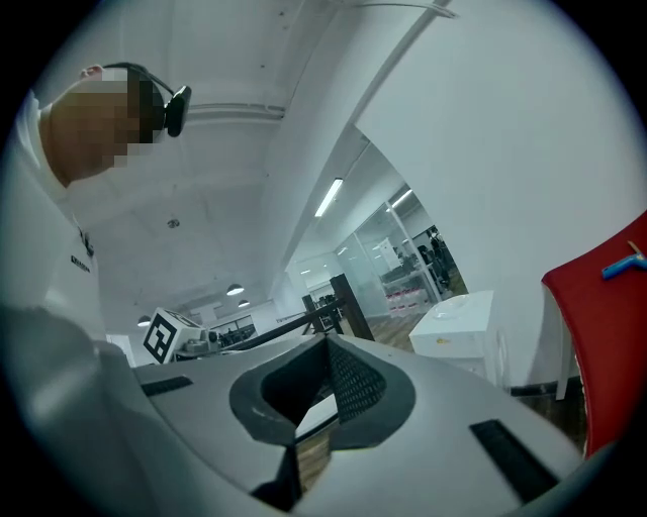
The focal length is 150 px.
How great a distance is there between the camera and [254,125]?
1681 millimetres

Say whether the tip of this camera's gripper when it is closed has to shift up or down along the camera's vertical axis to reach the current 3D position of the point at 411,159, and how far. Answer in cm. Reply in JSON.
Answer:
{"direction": "up", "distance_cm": 63.4}

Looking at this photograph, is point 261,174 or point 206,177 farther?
point 261,174

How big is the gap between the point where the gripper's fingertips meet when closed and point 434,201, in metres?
0.90

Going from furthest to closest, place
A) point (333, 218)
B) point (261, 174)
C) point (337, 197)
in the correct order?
1. point (333, 218)
2. point (337, 197)
3. point (261, 174)

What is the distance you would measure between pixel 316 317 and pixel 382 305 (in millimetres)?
2825

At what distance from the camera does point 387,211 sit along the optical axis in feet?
10.32

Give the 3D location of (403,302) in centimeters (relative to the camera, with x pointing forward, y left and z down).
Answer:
(296.0, -158.2, 86.4)

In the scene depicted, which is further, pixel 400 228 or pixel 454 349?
pixel 400 228

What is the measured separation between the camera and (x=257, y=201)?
3.17m

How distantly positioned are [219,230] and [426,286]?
16.022ft

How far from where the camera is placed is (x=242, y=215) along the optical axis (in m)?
3.32

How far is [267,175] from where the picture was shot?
254.3cm

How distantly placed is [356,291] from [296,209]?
3.29m

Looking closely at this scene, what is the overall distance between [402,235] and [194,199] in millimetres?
4200

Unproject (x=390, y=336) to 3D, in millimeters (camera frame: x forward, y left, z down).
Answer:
(2378, -1076, 1304)

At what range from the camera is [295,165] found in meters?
1.66

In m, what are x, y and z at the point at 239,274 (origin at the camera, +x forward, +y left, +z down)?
(5.379, 3.416, 0.497)

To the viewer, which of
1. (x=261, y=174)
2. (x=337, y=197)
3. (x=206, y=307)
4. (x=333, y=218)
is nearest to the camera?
(x=261, y=174)

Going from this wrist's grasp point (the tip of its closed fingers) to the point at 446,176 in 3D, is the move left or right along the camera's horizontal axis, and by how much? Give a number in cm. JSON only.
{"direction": "right", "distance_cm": 60.0}

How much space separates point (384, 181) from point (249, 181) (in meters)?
2.68

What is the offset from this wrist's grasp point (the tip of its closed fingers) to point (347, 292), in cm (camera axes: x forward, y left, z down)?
(162.3, -22.6, 30.5)

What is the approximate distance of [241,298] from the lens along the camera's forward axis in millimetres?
5669

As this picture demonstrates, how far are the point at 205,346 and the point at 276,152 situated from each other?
8.730 feet

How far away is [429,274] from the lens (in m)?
2.66

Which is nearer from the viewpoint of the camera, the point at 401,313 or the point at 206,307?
the point at 401,313

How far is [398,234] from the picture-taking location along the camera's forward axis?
309.3 cm
